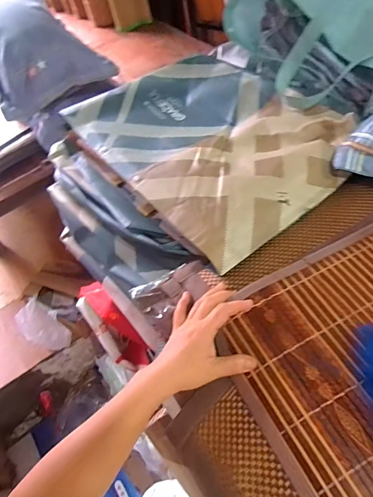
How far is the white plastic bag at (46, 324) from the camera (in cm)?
125.1
